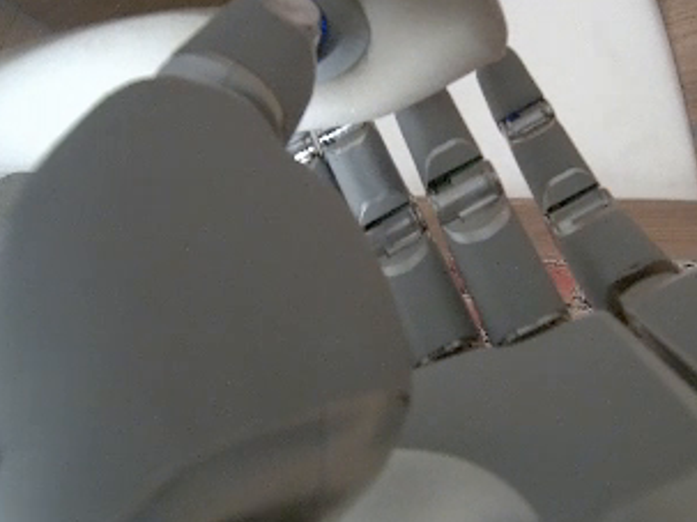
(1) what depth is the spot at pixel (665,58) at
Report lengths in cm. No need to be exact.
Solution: Estimated at 34cm.
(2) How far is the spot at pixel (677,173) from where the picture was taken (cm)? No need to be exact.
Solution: It's about 45cm away.
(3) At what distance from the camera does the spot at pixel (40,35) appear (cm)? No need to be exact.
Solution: It's 68cm away.
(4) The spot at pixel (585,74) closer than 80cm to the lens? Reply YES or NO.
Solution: YES
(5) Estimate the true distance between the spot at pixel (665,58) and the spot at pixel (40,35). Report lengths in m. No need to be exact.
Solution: Roughly 0.72m.
